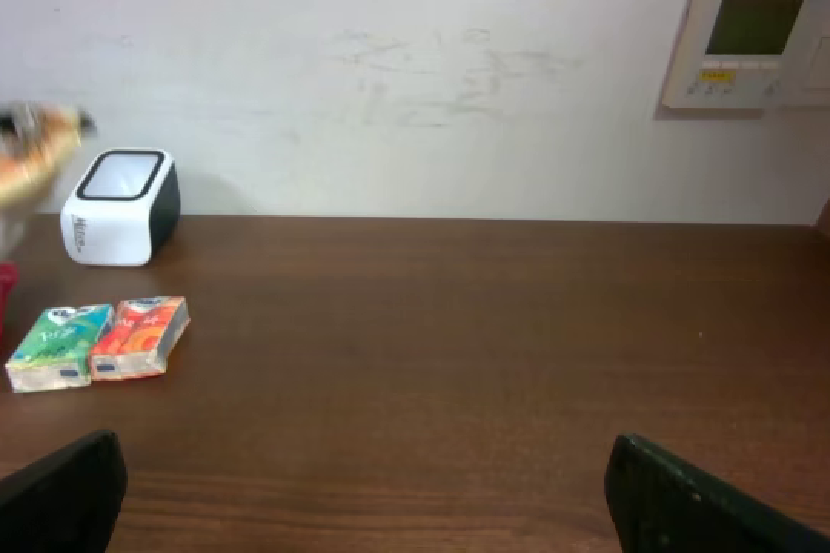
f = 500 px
(1) Which direction in the camera image, right or left, would you advise sending the gripper so it ends up nearer the packet at (48, 363)?
Solution: Left.
(2) If a perception system reported the packet at (48, 363)'s side relative to the gripper in the camera view without error, which side would it report, left or right?
Solution: Left.
